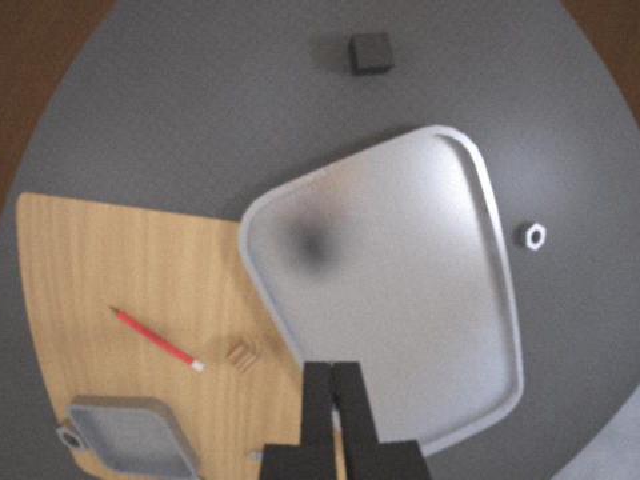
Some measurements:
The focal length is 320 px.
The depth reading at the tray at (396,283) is 22.8 cm.
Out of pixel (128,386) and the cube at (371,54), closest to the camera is the cube at (371,54).
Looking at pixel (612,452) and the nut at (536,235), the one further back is pixel (612,452).
